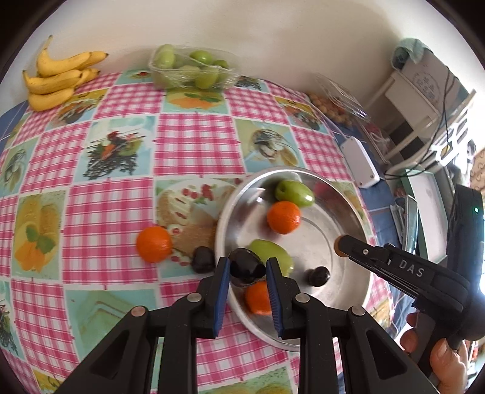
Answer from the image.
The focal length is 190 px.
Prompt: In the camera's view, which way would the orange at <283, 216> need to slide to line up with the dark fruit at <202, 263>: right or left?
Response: Left

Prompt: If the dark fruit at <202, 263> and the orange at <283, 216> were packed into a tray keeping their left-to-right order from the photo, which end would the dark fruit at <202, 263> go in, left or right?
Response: Left

